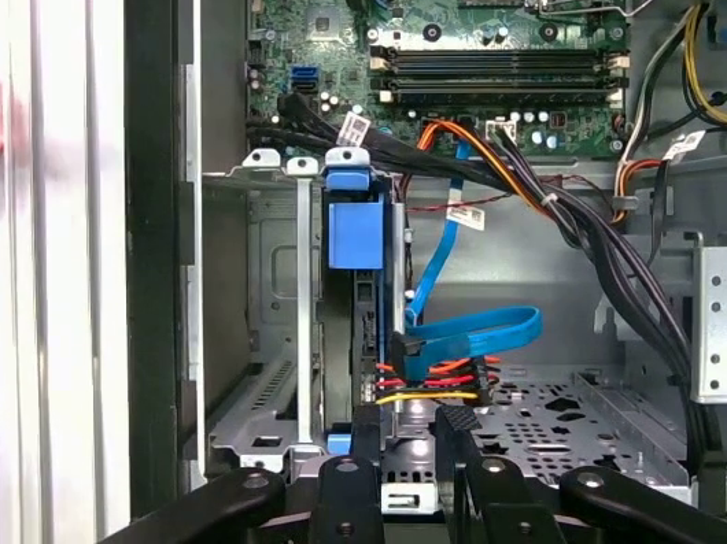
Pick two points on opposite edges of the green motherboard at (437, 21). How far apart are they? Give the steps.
Actual size ≈ 24.3 cm
Opposite edges: (250, 21), (624, 21)
Size in pixels = 624 - 250 = 374 px
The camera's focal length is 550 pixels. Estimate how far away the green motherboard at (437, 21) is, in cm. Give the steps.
Distance = focal length * actual size / size in pixels = 550 * 24.3 / 374 = 35.7 cm
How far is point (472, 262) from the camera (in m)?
0.373
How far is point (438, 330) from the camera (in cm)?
25.9
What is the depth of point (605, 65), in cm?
33.7
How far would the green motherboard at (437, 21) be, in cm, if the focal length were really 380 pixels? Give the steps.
Distance = focal length * actual size / size in pixels = 380 * 24.3 / 374 = 24.7 cm
